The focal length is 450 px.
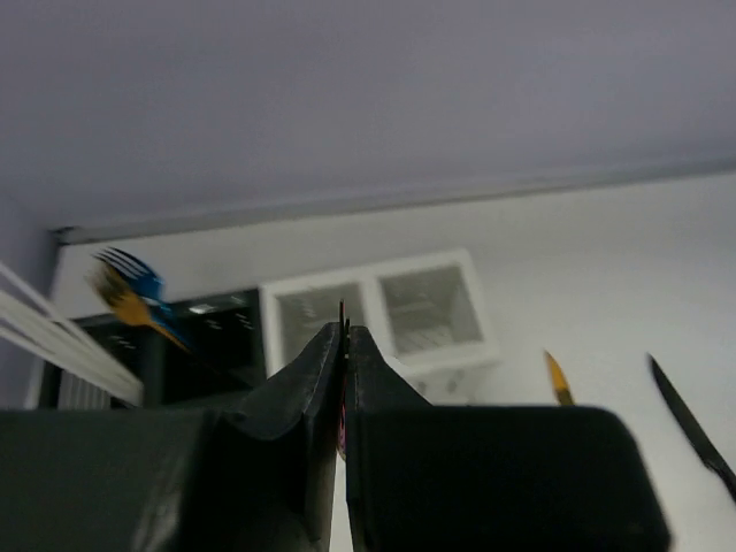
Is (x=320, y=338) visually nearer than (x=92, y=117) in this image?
Yes

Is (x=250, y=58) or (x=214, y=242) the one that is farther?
(x=214, y=242)

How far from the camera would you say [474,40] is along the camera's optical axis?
1.387 ft

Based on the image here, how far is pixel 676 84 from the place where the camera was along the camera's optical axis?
48.5cm

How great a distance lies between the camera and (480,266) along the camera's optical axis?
0.558 meters

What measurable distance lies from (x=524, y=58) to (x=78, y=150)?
49.0cm

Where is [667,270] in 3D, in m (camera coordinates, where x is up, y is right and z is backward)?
(0.015, 0.373, -0.546)

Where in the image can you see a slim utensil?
(342, 312)

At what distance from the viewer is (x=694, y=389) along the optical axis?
18.72 inches

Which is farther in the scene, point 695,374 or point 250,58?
point 695,374

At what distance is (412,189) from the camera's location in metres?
0.598

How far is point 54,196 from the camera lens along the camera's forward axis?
559mm

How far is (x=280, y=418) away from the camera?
0.075m

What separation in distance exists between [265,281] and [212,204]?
0.135 m

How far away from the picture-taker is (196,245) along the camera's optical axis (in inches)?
23.20

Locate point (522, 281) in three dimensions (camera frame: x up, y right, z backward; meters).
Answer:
(0.002, 0.193, -0.546)

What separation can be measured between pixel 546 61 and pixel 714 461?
0.430m

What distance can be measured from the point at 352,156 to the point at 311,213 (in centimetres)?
10.7
